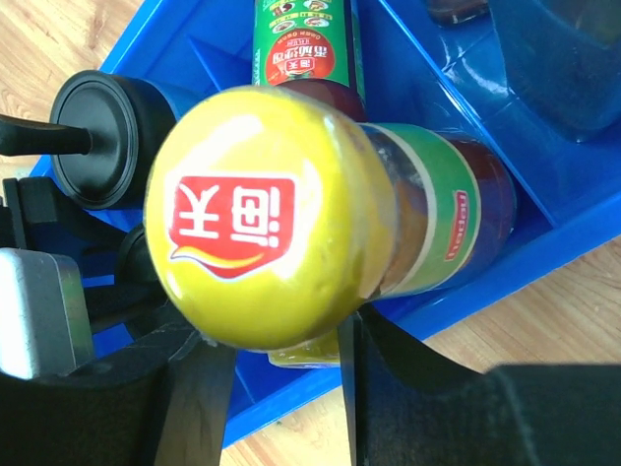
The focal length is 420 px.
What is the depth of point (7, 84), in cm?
41.8
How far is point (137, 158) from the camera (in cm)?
17.4
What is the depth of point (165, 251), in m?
0.076
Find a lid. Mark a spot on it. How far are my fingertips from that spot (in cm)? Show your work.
Where the fingertips would meet: pixel (288, 290), depth ~ 14.9 cm
Lid: pixel (270, 212), depth ~ 6.8 cm
Forward = object depth - fingertip depth = 6.8 - 14.9 = -8.1 cm
Right of the fingertips ~ 0.0 cm
Down from the fingertips ~ -2.3 cm
Total distance = sqrt(forward**2 + right**2 + down**2) = sqrt((-8.1)**2 + 0.0**2 + (-2.3)**2) = 8.4 cm
